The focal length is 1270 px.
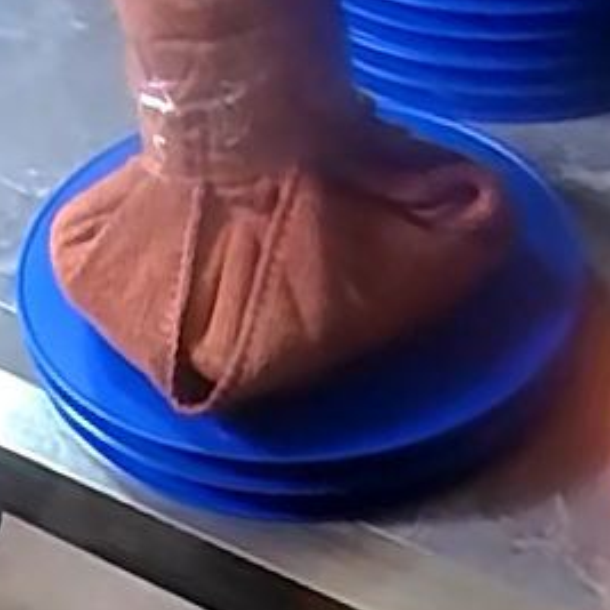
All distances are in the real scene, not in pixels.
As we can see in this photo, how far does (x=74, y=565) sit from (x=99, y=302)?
56.0cm

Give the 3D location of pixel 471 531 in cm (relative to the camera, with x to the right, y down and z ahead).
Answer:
(4.5, 6.2, 35.0)

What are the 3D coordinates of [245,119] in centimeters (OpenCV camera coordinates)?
(-1.6, -4.9, 33.7)

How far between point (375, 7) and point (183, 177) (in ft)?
0.58

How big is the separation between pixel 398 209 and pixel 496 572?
0.335 ft

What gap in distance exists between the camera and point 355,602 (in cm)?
33.4

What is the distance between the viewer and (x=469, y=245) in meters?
0.36

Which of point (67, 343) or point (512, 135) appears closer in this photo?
point (67, 343)

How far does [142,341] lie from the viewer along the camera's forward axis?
341 mm

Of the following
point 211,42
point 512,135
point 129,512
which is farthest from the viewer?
point 512,135

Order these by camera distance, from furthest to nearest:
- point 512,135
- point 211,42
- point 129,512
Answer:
point 512,135
point 129,512
point 211,42

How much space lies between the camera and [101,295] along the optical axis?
1.154ft

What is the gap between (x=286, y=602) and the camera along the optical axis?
34.7 centimetres

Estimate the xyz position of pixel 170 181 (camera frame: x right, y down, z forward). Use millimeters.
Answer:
(-37, -34, 350)

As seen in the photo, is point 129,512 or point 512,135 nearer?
point 129,512

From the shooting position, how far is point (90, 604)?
87.6 cm

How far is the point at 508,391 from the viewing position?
0.36 meters

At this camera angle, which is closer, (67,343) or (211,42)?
(211,42)

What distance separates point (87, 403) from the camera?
1.171 ft

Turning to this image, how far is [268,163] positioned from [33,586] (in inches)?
24.41

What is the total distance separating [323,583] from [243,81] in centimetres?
13.4

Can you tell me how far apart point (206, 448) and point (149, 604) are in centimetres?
55.0

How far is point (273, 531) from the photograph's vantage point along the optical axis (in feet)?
1.14
